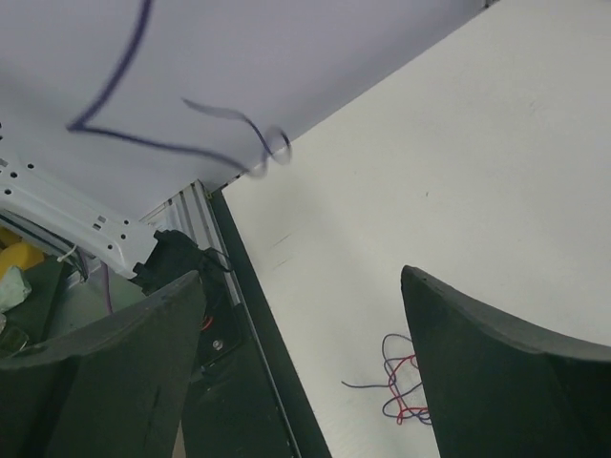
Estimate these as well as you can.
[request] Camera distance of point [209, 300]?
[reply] 53.4 cm
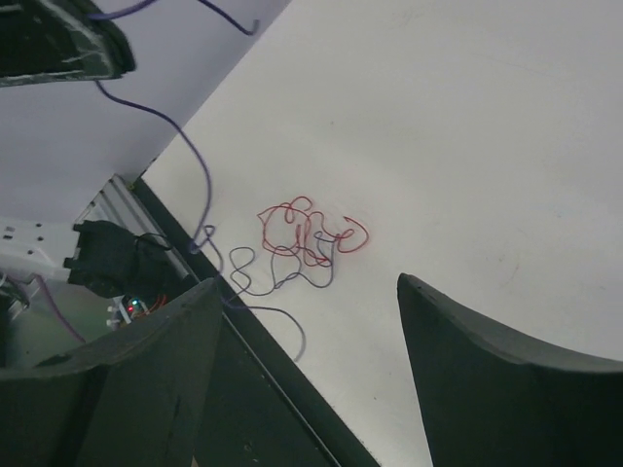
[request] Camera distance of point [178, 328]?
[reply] 10.1 cm
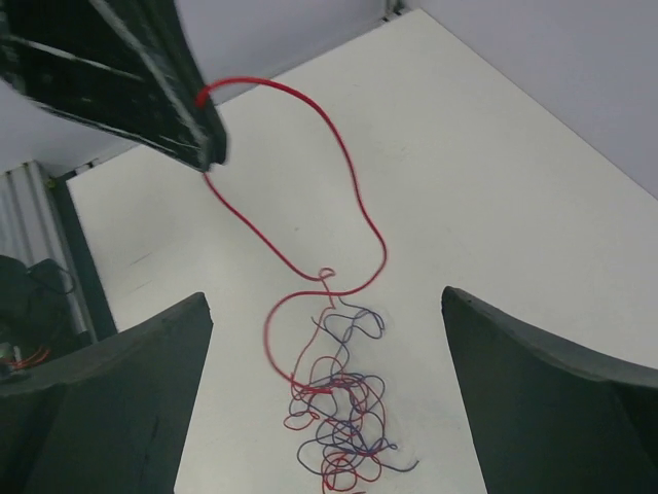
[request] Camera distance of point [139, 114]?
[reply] 14.5 cm
